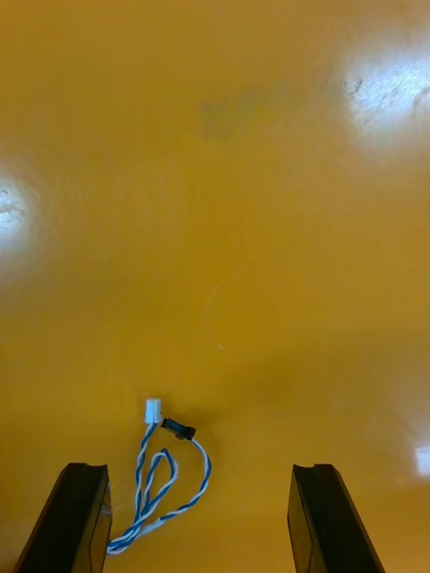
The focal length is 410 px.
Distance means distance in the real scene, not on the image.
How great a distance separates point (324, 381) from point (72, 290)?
0.322 feet

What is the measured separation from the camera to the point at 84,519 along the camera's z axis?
0.08 meters

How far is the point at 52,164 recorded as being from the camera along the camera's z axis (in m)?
0.14

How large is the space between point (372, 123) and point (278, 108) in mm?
31

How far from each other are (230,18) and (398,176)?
0.247 feet

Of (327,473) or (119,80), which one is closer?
(327,473)

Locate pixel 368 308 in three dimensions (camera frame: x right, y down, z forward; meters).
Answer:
(0.055, 0.008, 0.147)

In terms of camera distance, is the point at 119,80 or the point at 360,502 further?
the point at 360,502

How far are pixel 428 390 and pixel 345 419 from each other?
0.106 feet

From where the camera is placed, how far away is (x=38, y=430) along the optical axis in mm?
158

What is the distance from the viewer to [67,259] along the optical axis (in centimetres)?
14.3

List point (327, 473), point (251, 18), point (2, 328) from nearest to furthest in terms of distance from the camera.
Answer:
point (327, 473), point (251, 18), point (2, 328)

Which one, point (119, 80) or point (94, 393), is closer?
point (119, 80)

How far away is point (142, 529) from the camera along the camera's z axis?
0.17 meters

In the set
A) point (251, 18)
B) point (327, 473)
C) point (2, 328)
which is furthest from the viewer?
point (2, 328)

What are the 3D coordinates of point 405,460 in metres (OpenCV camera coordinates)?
(0.074, 0.067, 0.160)

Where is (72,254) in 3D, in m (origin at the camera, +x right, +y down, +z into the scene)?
(-0.051, -0.012, 0.143)

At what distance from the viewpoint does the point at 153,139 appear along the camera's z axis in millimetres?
134

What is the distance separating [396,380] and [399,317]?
0.02 metres

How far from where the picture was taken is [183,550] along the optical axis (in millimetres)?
169

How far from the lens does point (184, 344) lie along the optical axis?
5.89 inches

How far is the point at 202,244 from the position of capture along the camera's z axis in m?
0.14

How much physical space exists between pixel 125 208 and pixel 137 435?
3.41 inches
